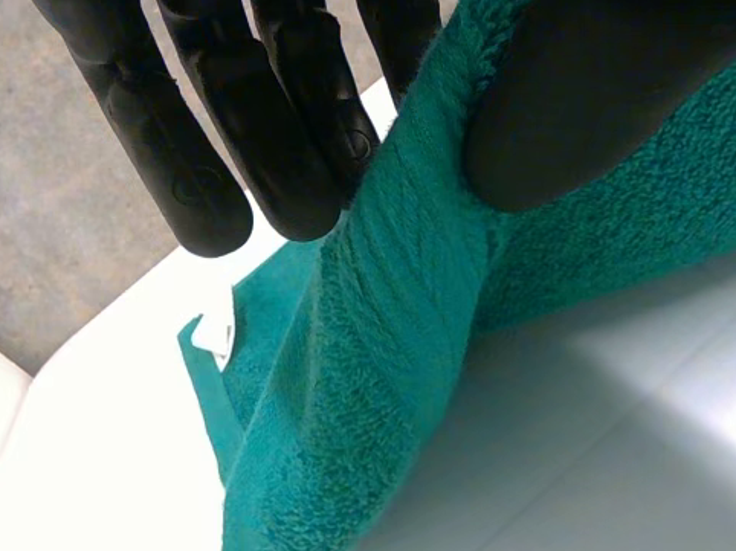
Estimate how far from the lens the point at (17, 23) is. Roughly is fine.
I'd estimate 54 centimeters.

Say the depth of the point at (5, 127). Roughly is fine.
57 centimeters, roughly.

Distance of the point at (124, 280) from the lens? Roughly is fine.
It's roughly 65 centimeters from the lens.

